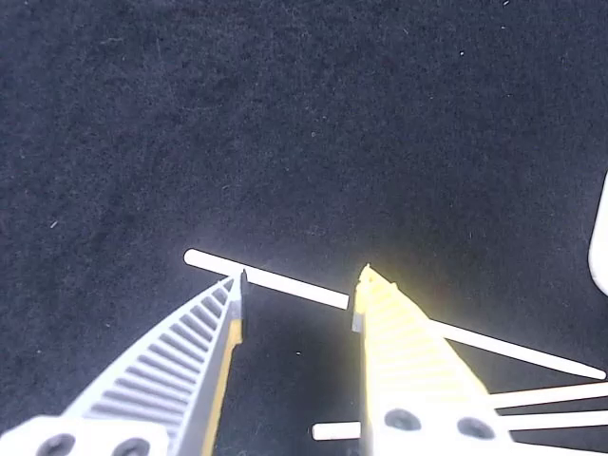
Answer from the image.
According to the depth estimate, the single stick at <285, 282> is seventeen centimetres from the camera.
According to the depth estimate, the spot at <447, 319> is eighteen centimetres from the camera.
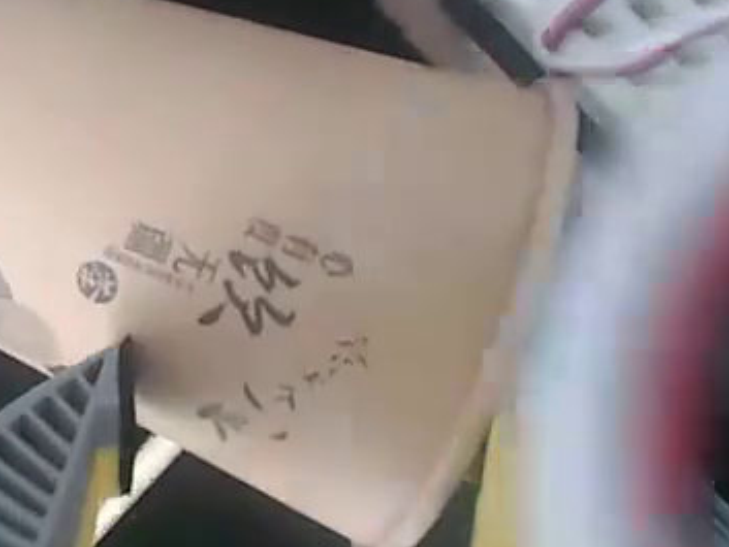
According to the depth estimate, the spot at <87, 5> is fourteen centimetres from the camera.
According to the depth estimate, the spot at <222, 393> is thirteen centimetres from the camera.
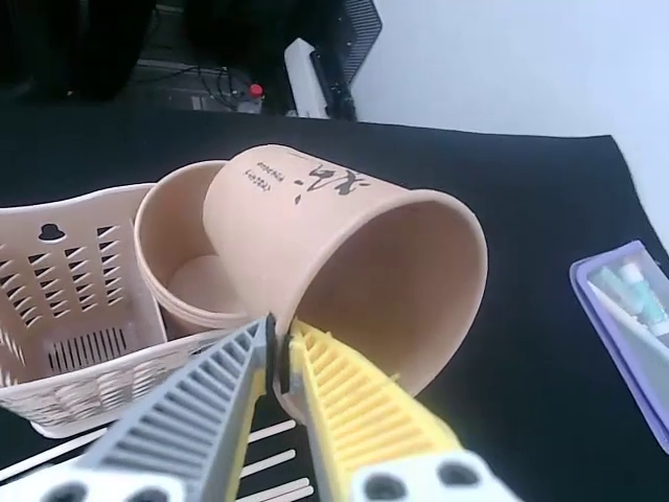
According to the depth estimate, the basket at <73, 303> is thirty-two centimetres from the camera.
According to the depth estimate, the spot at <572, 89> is seventy-one centimetres from the camera.
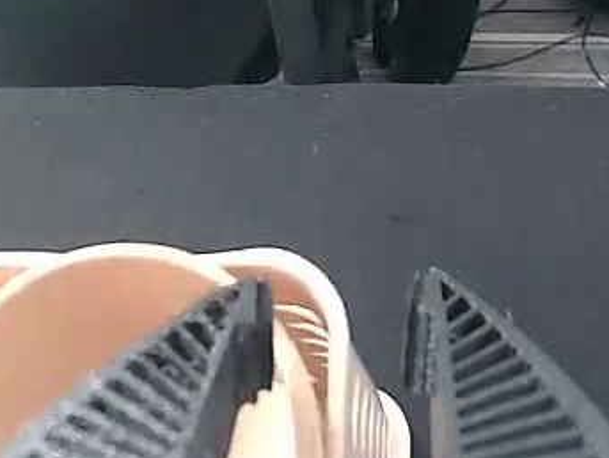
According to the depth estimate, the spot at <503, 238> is thirty-two centimetres from the camera.
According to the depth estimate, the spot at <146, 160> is thirty-eight centimetres from the camera.
